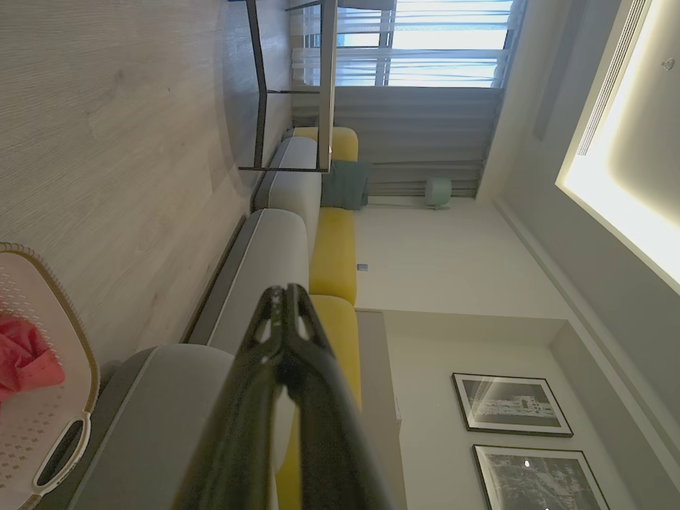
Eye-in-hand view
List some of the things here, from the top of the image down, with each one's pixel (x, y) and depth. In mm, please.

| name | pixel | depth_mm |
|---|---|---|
| white sheer curtain | [418, 43] | 3613 |
| gray curtain | [409, 136] | 3992 |
| teal pillow | [343, 186] | 3274 |
| green lamp | [438, 191] | 4016 |
| black framed picture | [508, 405] | 2299 |

